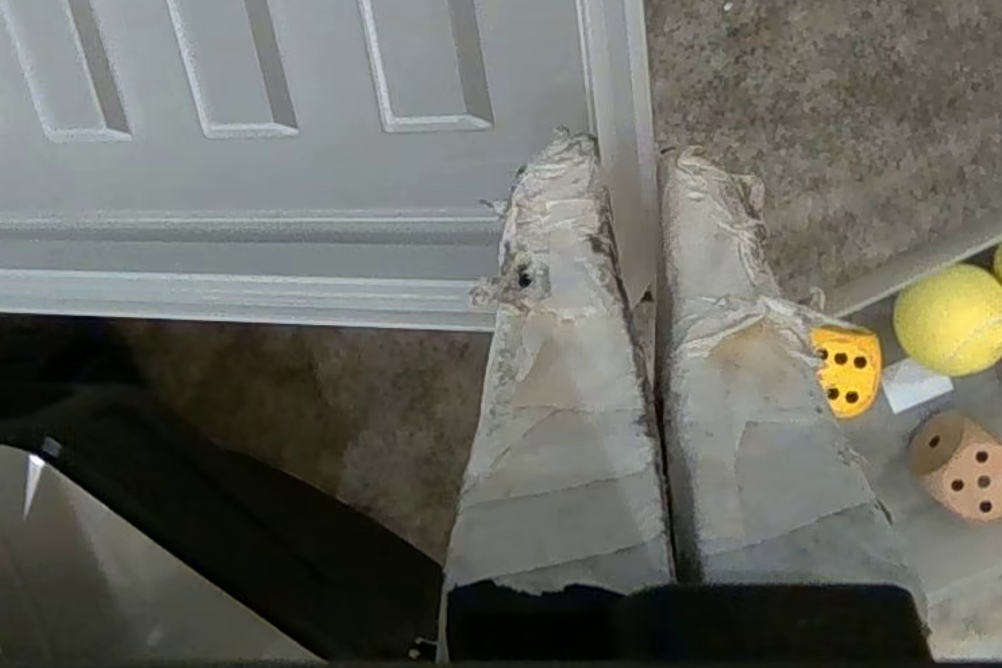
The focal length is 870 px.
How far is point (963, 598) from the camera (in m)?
0.581
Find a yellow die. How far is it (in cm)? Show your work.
Position in the image: (848, 346)
Edges: (842, 329), (860, 413)
Span in the image = √((860 − 842)² + (413 − 329)²) = 86 px
Physical span ≈ 5.3 cm
Distance = focal length × physical span / span in the image = 870 × 5.3 / 86 = 53.6 cm
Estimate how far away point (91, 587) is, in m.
0.332
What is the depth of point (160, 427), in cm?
39.3
